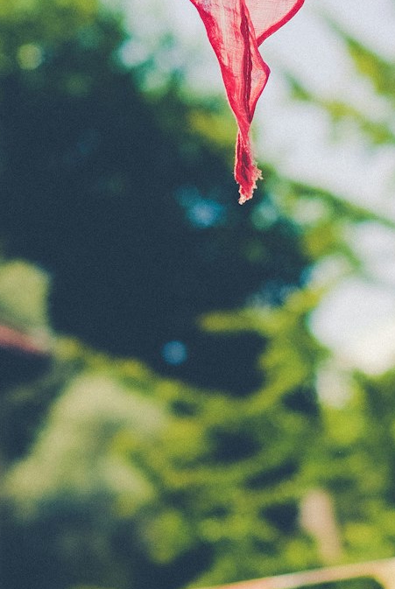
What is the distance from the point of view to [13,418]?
32.2m

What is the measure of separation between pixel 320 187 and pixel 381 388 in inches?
60.4

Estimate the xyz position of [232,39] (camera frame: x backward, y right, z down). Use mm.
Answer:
(-2770, 52, -385)

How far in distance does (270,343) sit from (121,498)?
14266 mm

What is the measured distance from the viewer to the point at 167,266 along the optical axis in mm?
35548

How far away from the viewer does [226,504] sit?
14309 millimetres

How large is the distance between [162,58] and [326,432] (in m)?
25.2

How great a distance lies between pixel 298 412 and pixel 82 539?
15.3 metres

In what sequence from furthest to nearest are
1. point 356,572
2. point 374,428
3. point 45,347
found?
point 45,347 > point 374,428 > point 356,572

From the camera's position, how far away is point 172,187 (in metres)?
36.2

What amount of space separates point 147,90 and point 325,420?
79.8ft

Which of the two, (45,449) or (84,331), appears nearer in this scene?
(45,449)

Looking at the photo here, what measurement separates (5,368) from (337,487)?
31.4ft

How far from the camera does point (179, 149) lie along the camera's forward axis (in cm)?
3611

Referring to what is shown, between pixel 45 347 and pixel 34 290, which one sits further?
pixel 34 290

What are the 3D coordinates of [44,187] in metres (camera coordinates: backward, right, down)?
(-35.72, -3.02, -2.10)

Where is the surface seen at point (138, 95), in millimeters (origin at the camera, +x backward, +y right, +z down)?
(-36924, -1194, -4021)

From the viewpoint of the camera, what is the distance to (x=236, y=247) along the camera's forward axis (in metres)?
27.8

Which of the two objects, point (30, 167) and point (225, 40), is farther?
point (30, 167)

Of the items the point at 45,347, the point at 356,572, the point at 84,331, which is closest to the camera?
the point at 356,572

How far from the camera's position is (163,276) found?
3550cm

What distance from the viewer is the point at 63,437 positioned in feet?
94.2

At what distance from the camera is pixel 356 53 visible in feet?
44.8
